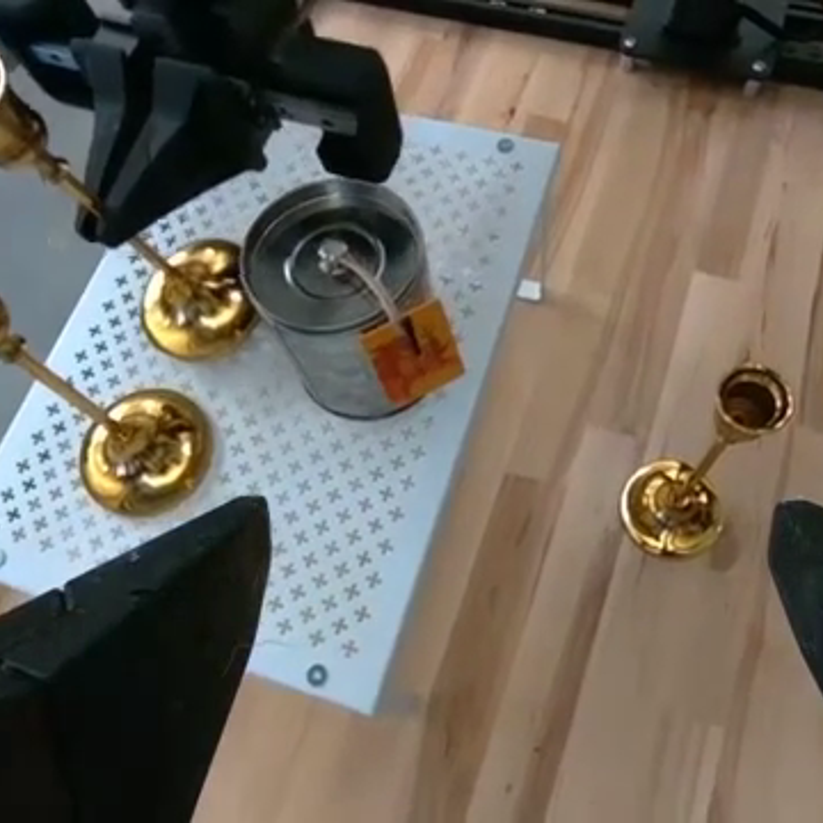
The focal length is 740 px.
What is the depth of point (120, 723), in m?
0.068
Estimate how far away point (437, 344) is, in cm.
30.8
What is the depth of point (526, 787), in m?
0.442
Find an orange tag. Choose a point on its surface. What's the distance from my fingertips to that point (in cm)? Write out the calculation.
Where the fingertips would meet: pixel (524, 547), depth ≈ 11.0 cm
Orange tag: pixel (417, 364), depth ≈ 31.1 cm
Forward = object depth - fingertip depth = 31.1 - 11.0 = 20.1 cm
Right of the fingertips ≈ -2.6 cm
Down from the fingertips ≈ -4.1 cm
Straight-line distance = sqrt(forward^2 + right^2 + down^2) = sqrt(20.1^2 + (-2.6)^2 + (-4.1)^2) = 20.7 cm
